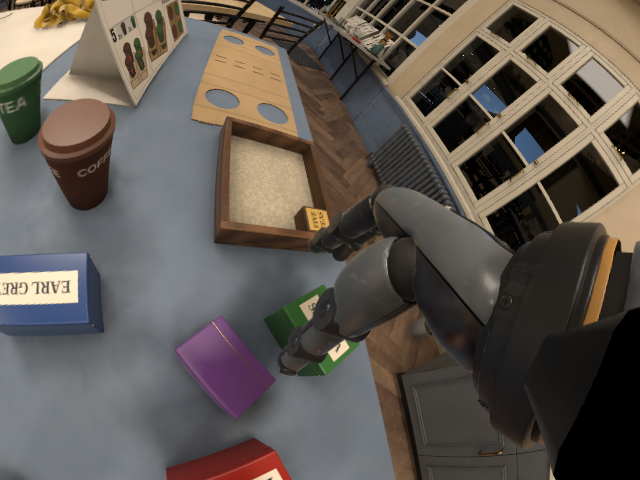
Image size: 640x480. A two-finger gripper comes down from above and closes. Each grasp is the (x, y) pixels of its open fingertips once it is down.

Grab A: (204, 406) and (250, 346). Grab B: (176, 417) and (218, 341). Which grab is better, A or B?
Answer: A

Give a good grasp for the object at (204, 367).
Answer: [[191, 392], [247, 344]]

